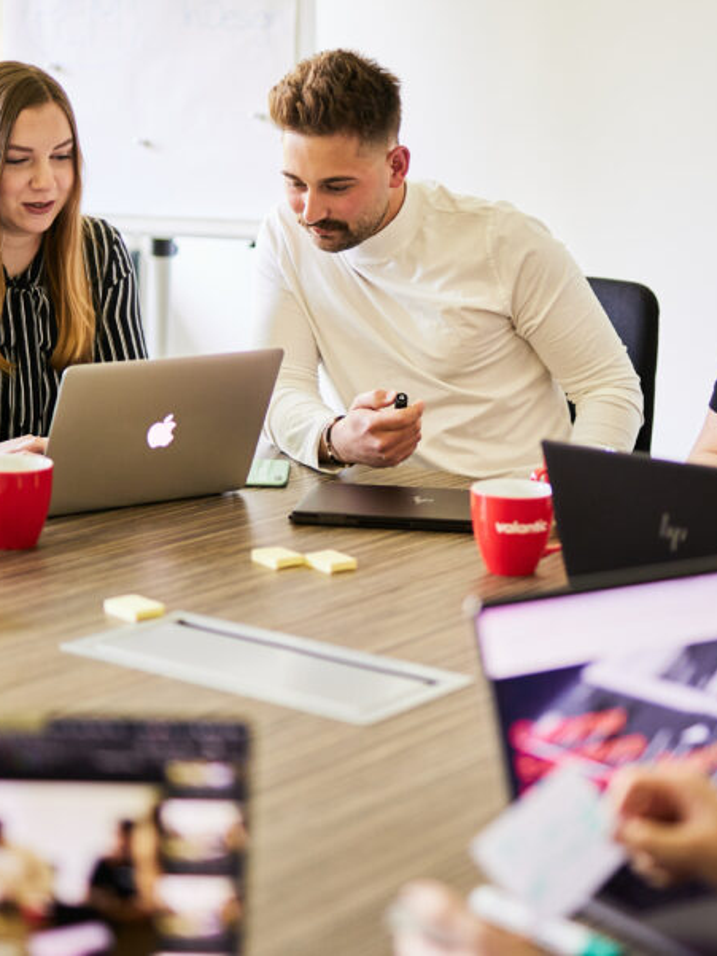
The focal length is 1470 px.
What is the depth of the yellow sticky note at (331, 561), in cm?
165.3
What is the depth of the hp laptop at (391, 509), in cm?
188.2
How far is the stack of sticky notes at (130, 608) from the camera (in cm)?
146.9
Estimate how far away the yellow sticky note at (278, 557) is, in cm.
166.5
